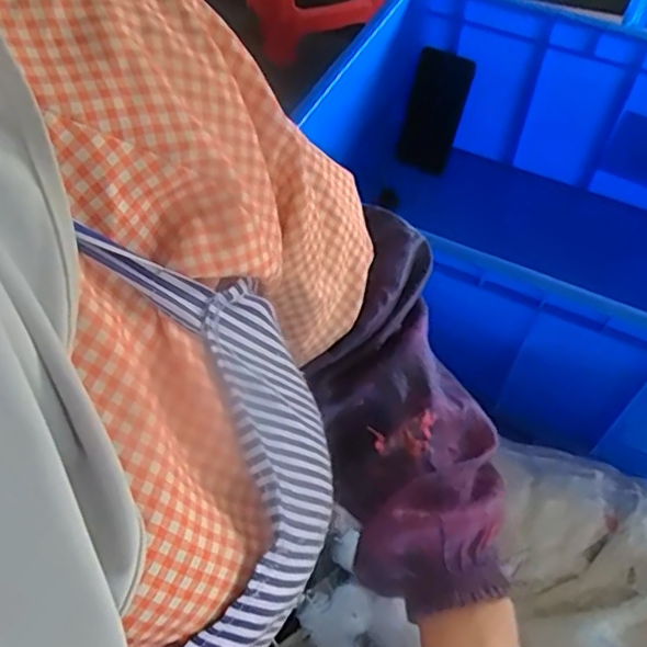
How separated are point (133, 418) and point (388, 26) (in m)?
0.864

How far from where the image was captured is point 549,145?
3.056 feet

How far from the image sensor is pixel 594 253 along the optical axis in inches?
38.62

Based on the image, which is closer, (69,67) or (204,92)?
(69,67)

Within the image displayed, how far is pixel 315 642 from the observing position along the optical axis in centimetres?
43.4

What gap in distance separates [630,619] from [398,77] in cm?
76.9

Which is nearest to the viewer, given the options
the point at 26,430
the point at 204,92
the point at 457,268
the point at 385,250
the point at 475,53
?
the point at 26,430

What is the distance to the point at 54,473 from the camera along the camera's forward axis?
0.502 ft

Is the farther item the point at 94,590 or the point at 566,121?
the point at 566,121

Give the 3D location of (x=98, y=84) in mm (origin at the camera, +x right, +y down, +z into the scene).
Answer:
(-71, -76, 207)

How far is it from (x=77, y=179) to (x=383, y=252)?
0.215 m

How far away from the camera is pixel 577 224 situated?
97.5 centimetres

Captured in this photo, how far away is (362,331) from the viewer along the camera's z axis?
0.370 metres

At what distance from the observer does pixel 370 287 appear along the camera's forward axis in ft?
1.236

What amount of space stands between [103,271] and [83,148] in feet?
0.127

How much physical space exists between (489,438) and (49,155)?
0.282 meters

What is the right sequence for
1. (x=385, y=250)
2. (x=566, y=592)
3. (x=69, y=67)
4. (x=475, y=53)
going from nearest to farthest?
(x=69, y=67) < (x=385, y=250) < (x=566, y=592) < (x=475, y=53)

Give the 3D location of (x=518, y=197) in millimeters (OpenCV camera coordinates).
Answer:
(299, -193, 1003)

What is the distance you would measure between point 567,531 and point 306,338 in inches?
12.37

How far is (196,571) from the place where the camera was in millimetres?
210

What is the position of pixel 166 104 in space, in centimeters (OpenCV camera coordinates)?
(-5.2, -7.3, 21.8)

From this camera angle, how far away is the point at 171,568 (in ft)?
0.665

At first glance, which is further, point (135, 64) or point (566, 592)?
point (566, 592)
